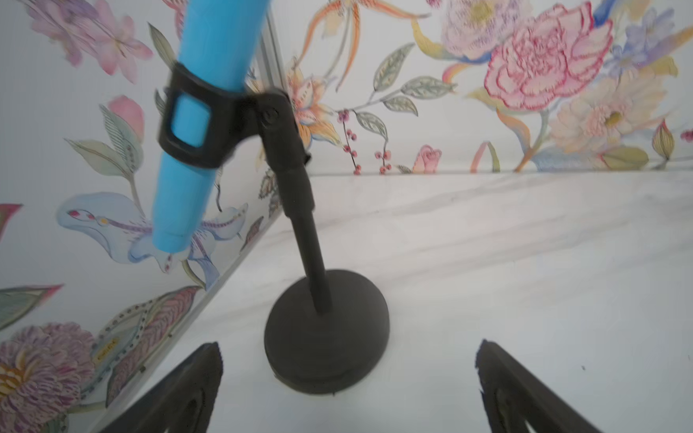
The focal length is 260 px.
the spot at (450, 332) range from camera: 219 millimetres
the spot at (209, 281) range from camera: 375 millimetres
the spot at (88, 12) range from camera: 240 millimetres
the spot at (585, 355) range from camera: 190 millimetres
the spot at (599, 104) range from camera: 385 millimetres
